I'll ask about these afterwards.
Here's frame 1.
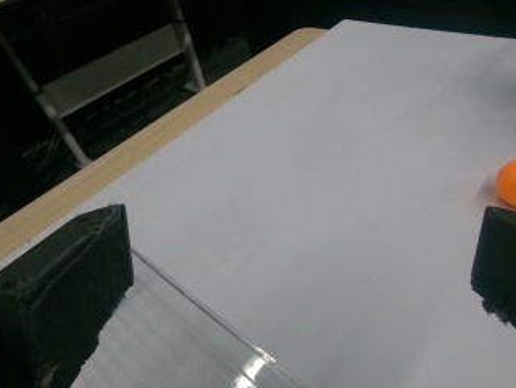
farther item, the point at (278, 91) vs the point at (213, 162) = the point at (278, 91)
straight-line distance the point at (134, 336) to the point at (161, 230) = 10.6 centimetres
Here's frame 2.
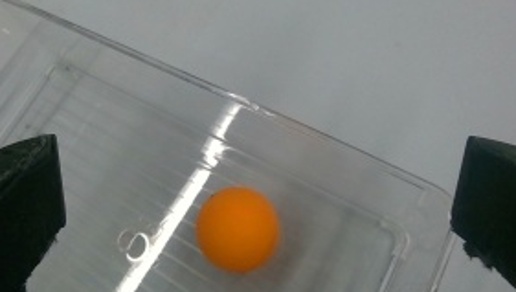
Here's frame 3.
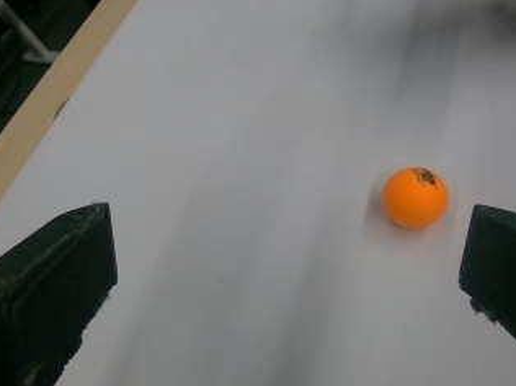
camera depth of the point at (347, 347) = 22.1 centimetres
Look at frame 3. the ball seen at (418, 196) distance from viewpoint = 21.7 centimetres
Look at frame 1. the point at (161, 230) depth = 34.4 centimetres
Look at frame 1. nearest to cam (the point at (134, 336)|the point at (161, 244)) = the point at (134, 336)
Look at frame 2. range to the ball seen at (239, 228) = 18.4 centimetres
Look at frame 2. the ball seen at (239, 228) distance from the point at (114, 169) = 10.3 centimetres
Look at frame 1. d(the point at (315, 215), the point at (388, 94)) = 21.9 centimetres
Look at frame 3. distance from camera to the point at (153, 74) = 38.4 centimetres
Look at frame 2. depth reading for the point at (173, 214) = 23.0 centimetres
